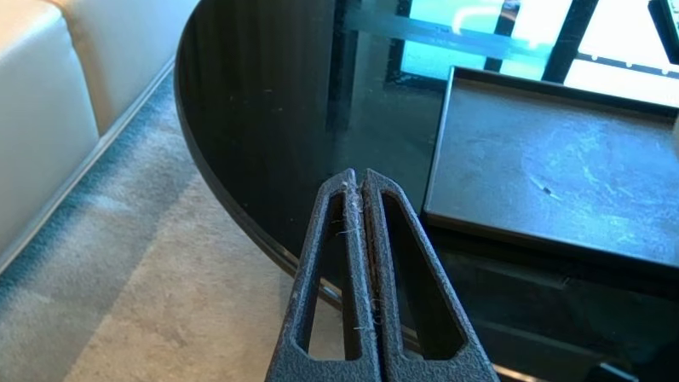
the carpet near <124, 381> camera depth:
32.5 inches
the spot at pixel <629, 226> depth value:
20.1 inches
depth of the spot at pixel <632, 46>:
30.1 inches
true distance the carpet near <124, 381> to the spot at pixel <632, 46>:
34.1 inches
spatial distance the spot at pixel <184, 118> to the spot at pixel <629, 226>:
17.2 inches
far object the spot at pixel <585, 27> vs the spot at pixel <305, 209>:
The spot at pixel <585, 27>
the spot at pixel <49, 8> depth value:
32.1 inches
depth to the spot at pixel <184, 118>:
22.6 inches
